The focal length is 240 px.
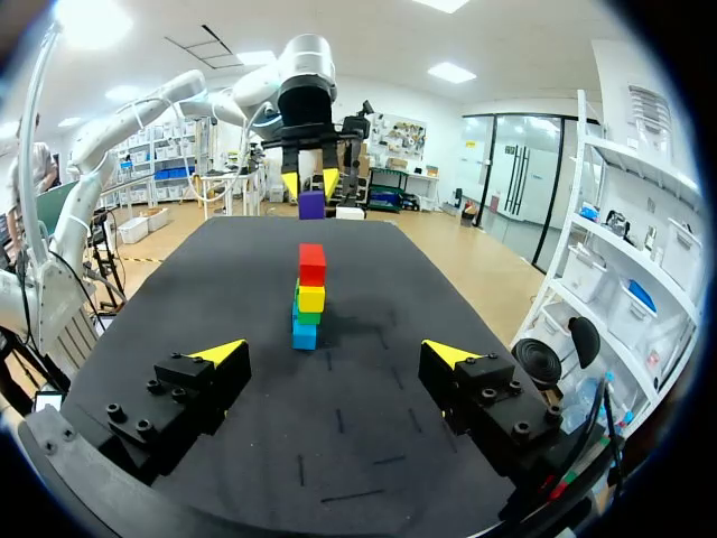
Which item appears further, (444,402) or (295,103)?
(295,103)

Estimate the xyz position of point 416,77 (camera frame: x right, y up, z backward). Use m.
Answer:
(1.319, 3.311, -3.177)

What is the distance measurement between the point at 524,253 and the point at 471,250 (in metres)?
1.12

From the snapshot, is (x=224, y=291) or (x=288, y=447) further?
(x=224, y=291)

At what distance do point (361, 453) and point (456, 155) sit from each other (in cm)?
546.4

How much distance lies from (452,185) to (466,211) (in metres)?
1.02

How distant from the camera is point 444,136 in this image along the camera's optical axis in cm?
417.3

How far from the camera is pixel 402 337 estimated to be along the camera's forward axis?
343mm

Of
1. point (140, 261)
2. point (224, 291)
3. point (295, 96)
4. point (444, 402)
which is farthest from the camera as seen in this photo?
point (140, 261)

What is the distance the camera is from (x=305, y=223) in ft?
2.51

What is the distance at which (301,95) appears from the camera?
23.6 cm

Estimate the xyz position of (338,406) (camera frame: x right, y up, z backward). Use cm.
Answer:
(-0.5, -16.3, -23.0)

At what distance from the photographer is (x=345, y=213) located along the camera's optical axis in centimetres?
266.5

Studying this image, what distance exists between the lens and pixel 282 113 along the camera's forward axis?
0.26 meters

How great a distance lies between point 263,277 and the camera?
0.46m

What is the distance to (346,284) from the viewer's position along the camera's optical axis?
0.47 metres

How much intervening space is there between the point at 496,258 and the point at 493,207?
144.5 cm

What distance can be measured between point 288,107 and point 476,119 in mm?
5167

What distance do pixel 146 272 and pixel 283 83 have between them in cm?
227.2

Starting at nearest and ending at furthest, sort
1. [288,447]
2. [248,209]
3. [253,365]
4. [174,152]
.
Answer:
1. [288,447]
2. [253,365]
3. [248,209]
4. [174,152]

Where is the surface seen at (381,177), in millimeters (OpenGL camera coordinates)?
(730, 1591, -4285)

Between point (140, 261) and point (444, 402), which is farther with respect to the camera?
point (140, 261)

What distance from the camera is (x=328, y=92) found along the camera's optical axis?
24.1cm
